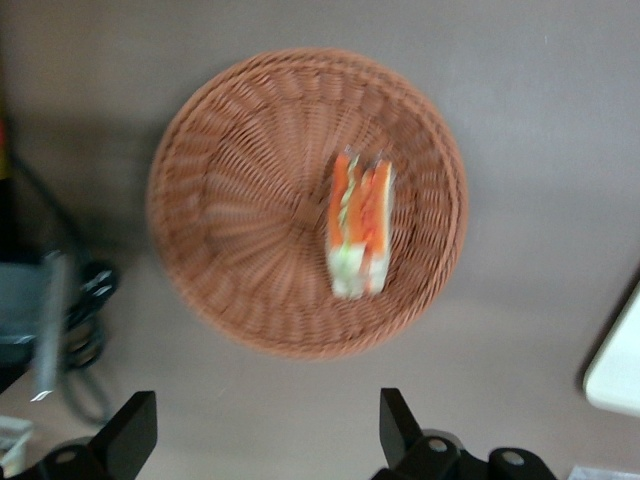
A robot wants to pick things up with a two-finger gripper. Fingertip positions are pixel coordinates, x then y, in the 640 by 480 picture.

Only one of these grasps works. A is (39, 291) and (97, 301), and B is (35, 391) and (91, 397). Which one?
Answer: A

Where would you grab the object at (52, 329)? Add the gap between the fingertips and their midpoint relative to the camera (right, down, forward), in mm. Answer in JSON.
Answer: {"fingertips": [[36, 298], [92, 336]], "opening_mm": 63, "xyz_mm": [-257, 73, 385]}

